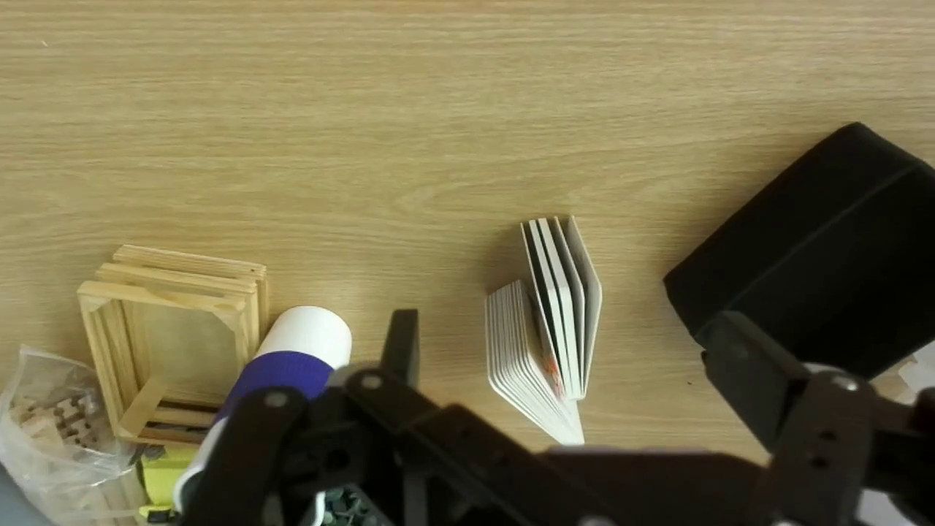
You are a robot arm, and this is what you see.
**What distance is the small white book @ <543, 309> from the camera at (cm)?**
Its depth is about 34 centimetres.

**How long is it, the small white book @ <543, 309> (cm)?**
I make the small white book @ <543, 309> about 15 centimetres.

